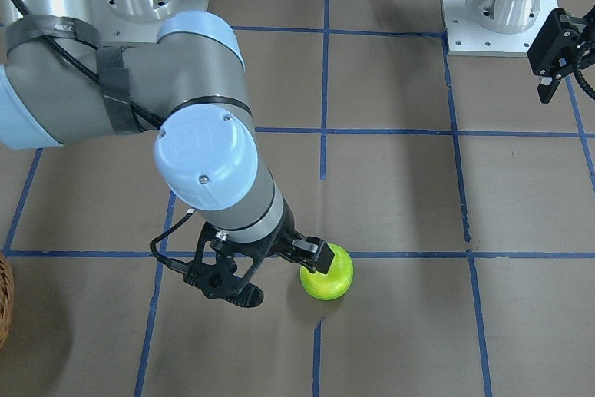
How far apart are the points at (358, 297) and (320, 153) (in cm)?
26.8
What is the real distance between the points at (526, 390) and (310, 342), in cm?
31.9
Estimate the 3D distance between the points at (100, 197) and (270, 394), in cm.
42.9
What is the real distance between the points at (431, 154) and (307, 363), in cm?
41.0
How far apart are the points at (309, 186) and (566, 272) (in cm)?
44.4
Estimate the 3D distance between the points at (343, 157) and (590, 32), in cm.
54.1
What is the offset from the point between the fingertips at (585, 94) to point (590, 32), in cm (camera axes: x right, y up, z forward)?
-3.2, 4.1, -8.9
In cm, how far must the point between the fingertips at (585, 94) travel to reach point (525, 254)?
38.1
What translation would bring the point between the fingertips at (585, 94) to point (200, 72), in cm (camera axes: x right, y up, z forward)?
-37.3, 0.7, -8.1
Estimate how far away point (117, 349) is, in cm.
76.9
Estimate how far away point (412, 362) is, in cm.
77.6
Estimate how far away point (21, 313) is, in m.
0.786
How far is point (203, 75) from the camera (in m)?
0.471
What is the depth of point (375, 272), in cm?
83.9
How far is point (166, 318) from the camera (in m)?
0.796
